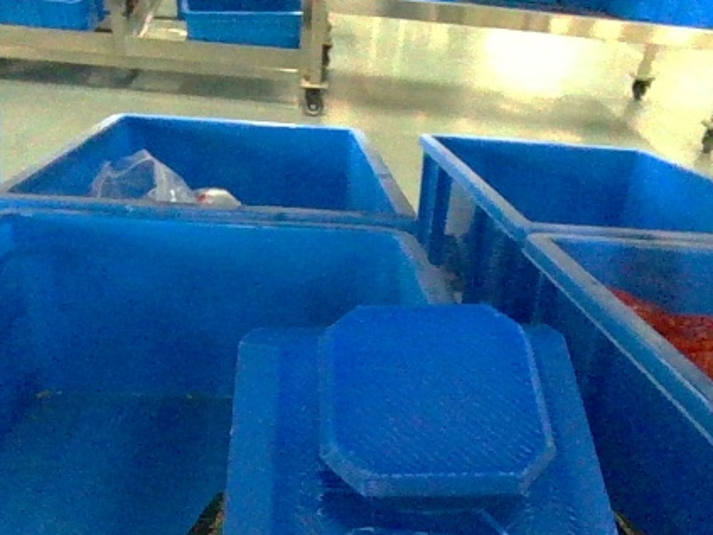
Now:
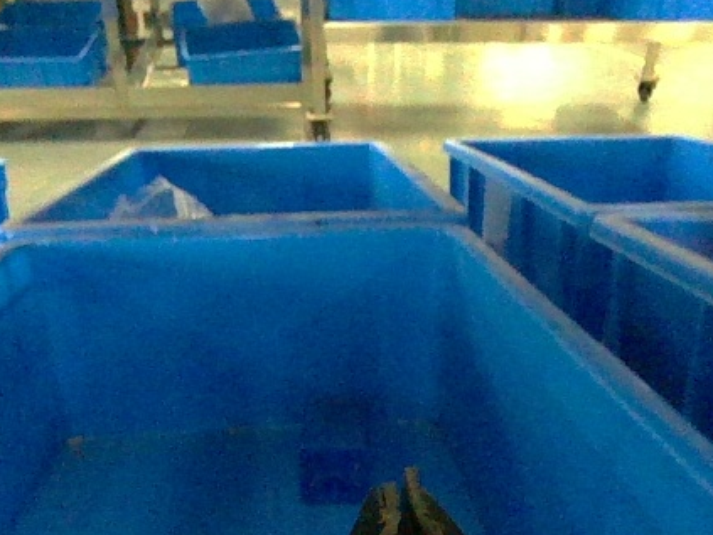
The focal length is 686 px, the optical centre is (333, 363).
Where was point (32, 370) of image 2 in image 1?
[11, 328]
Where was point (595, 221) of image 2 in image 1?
[528, 239]
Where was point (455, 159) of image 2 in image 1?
[428, 155]
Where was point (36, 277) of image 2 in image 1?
[18, 244]
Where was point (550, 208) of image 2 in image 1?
[497, 219]
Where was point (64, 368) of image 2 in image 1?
[40, 327]
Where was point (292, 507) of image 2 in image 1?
hidden
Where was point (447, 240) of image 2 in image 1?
[393, 245]
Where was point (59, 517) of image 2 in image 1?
[26, 461]
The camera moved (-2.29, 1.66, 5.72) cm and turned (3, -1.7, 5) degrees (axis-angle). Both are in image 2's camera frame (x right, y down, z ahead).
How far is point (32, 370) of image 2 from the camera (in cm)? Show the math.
Match in image 1: (11, 328)
Lens distortion: small
Corrected for the turn = (11, 328) rotated by (-3, 1.7, -5) degrees = (35, 391)
Disparity in y = 391 - 370 = 21 px
Pixels from centre = 391 - 363 = 28 px
Depth = (focal length × move down - pixels from centre × move ahead) / disparity = (686 × 1.66 - 28 × 5.72) / 21 = (1138.76 - 160.16) / 21 = 978.6 / 21 = 46.6 cm
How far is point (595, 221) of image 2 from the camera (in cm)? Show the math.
Match in image 1: (528, 239)
Lens distortion: small
Corrected for the turn = (528, 239) rotated by (-3, 1.7, -5) degrees = (538, 257)
Disparity in x = 538 - 595 = -57 px
Pixels from centre = 538 - 333 = 205 px
Depth = (focal length × move right - pixels from centre × move ahead) / disparity = (686 × (-2.29) - 205 × 5.72) / (-57) = (-1570.94 - 1172.6) / (-57) = -2743.54 / (-57) = 48.1 cm
